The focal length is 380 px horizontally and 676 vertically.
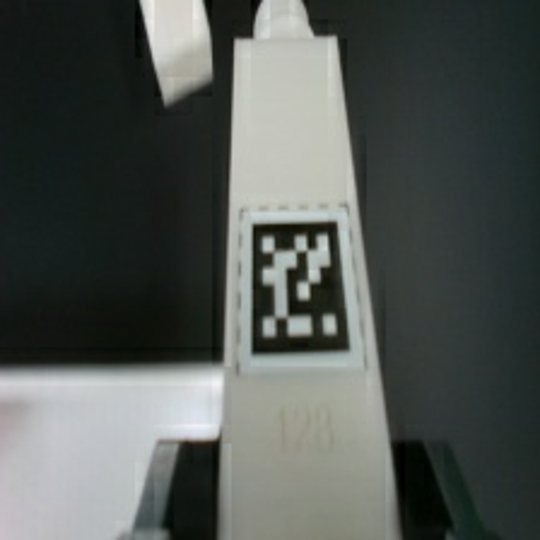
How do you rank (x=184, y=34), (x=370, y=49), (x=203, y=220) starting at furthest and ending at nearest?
(x=370, y=49) → (x=203, y=220) → (x=184, y=34)

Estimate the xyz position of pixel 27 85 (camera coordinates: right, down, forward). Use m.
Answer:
(-0.141, -0.058, 0.218)

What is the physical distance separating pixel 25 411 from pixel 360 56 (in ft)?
0.74

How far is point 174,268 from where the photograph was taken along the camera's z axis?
0.22m

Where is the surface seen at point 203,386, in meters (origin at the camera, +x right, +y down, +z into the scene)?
(-0.039, 0.038, 0.213)

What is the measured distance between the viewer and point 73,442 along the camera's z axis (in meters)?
0.20

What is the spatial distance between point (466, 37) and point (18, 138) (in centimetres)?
27.9

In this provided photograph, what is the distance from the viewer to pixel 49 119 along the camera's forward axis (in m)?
0.22

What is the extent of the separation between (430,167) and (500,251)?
54 millimetres

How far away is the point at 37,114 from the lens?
0.714 ft

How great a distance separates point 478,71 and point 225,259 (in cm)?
18.1

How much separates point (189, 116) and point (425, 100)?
0.15 metres

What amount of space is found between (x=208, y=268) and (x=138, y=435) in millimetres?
63

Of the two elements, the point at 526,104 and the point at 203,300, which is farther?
the point at 526,104

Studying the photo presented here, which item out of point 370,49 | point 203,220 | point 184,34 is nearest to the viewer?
point 184,34

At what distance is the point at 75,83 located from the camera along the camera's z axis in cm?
22.2

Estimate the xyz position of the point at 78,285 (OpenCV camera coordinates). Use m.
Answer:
(-0.108, 0.006, 0.212)

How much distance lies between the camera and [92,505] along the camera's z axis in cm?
19.9

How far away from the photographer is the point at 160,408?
0.21 meters

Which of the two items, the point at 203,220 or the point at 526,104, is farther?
the point at 526,104

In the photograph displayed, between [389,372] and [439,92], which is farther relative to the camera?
[439,92]

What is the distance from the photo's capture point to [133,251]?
8.52 inches

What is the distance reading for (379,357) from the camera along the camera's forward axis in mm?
227
